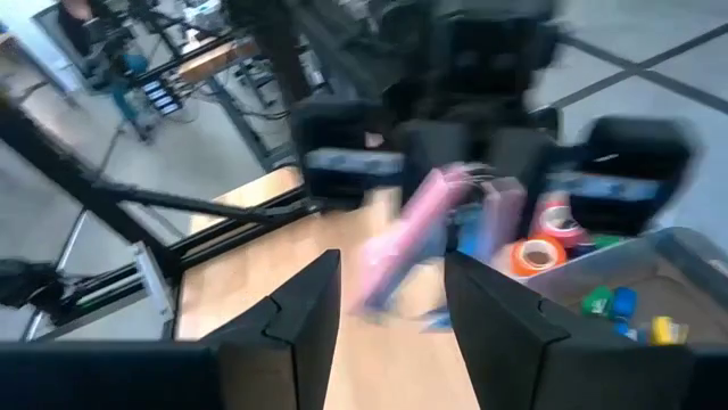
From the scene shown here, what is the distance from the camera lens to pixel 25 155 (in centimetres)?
52.5

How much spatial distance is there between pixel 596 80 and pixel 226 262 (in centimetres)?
220.7

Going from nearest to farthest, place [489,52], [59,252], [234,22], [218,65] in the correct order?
[489,52] → [234,22] → [218,65] → [59,252]

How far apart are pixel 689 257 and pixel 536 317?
19.20 inches

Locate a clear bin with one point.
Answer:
[671,256]

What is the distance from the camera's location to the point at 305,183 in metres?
0.215

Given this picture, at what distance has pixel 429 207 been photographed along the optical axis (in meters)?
0.104

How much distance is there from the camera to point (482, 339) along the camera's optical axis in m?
0.082

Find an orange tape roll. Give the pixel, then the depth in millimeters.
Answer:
(535, 253), 484 millimeters

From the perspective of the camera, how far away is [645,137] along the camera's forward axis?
0.161 meters

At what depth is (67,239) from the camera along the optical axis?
2755 mm

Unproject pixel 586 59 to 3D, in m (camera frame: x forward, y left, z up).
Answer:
(2.199, -1.346, 0.861)

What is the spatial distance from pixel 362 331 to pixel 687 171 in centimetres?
43.9

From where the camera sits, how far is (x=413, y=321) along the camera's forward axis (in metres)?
0.513

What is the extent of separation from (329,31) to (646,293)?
0.464 m

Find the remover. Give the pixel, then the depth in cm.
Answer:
(410, 232), 10.4 cm

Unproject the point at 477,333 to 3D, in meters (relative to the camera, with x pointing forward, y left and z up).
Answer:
(0.085, -0.027, -0.030)

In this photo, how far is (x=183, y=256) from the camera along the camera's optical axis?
0.748m

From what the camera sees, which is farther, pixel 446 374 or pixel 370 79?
pixel 446 374

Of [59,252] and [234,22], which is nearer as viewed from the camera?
[234,22]
